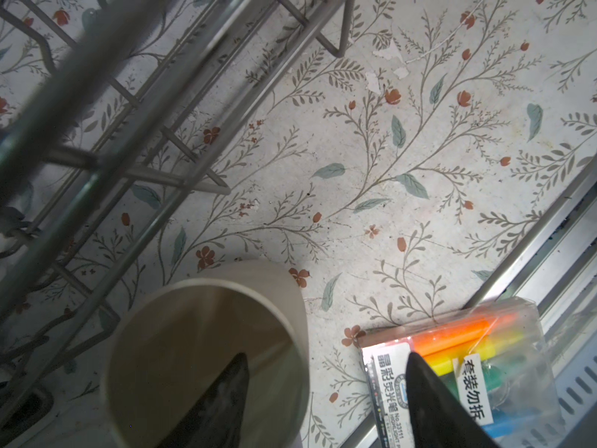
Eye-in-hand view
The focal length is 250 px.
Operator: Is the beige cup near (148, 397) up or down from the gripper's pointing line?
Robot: Down
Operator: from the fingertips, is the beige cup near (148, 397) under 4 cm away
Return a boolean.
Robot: False
